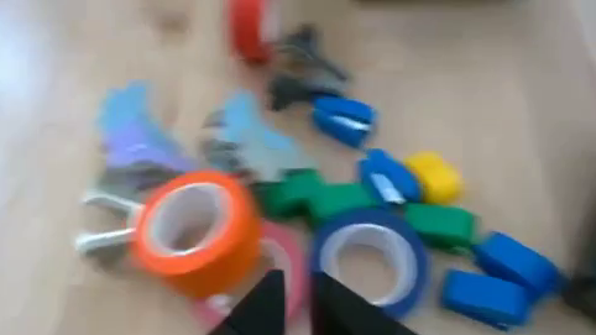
**What width must the gripper clear to close on the orange tape roll at 203,199?
a: 134 millimetres
b: 288 millimetres
c: 63 millimetres**
c

**Find the depth of the orange tape roll at 203,199.
a: 391 millimetres
b: 204 millimetres**
b

